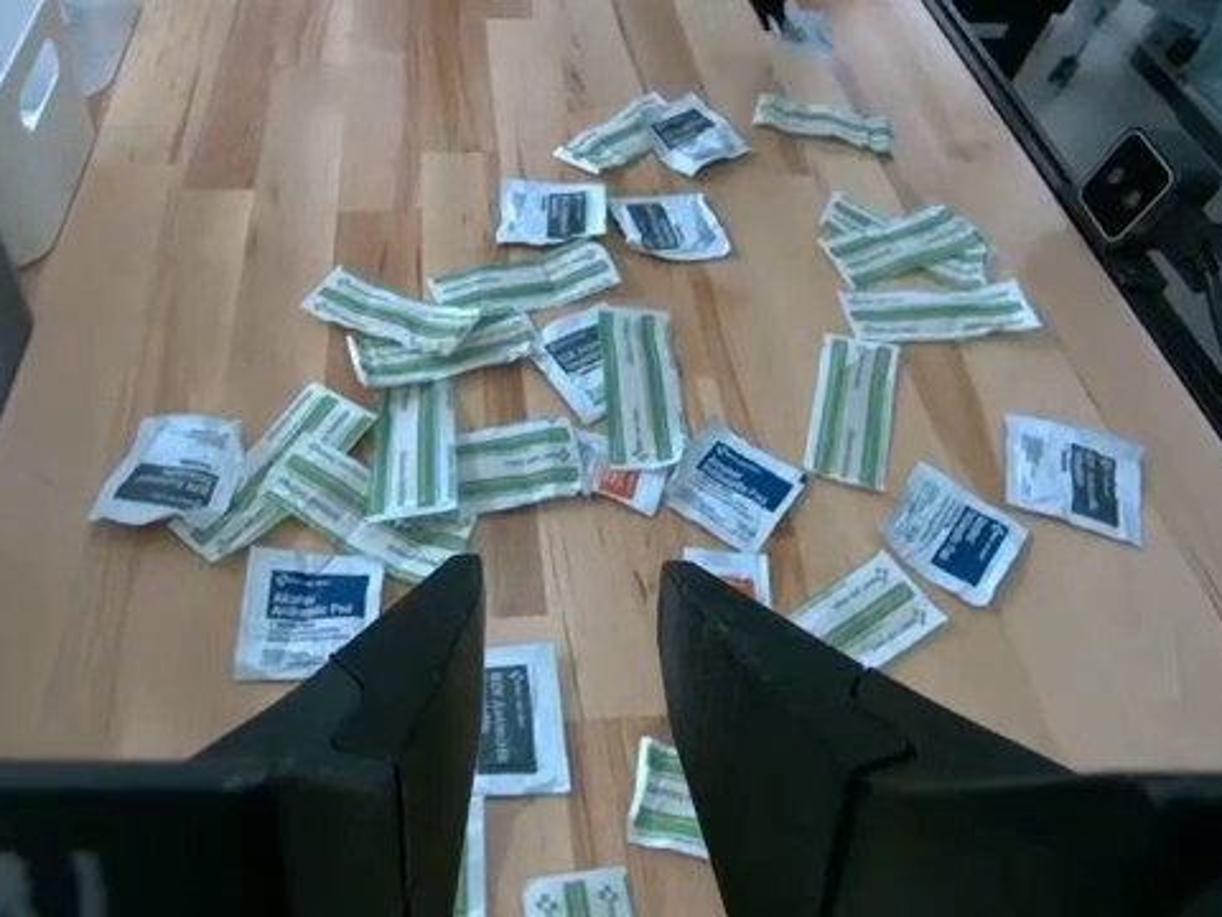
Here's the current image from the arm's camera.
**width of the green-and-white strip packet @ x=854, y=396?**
3.6 cm

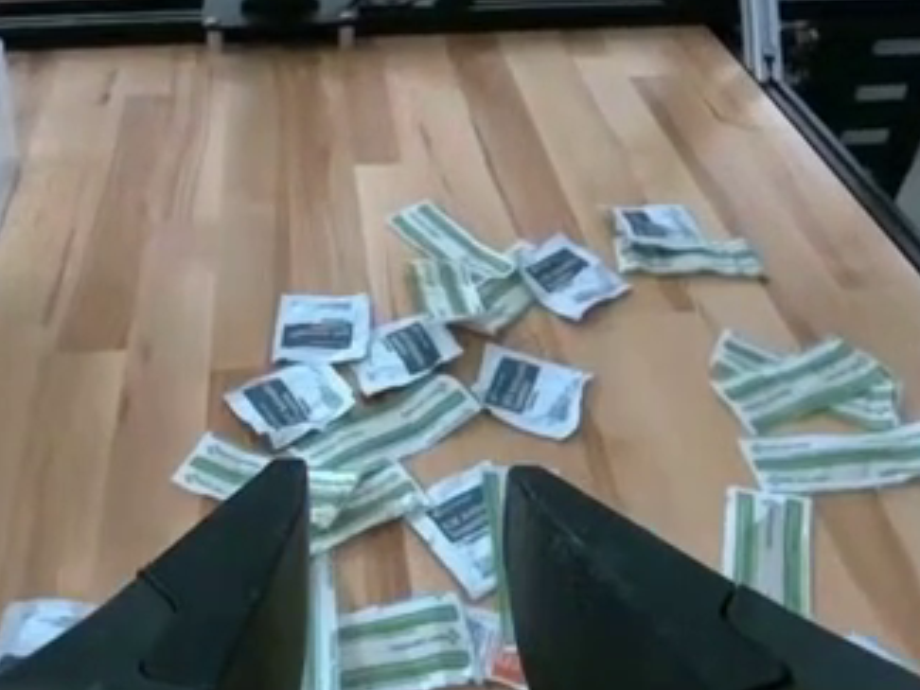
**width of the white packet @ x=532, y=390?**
5.1 cm

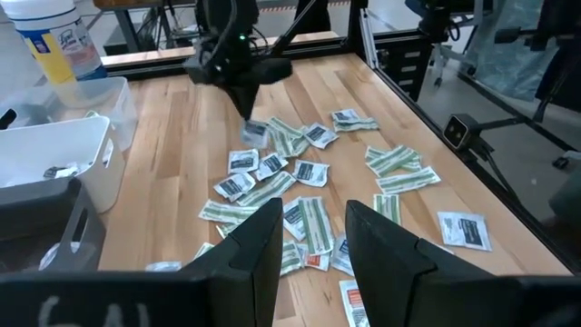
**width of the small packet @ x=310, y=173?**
4.9 cm

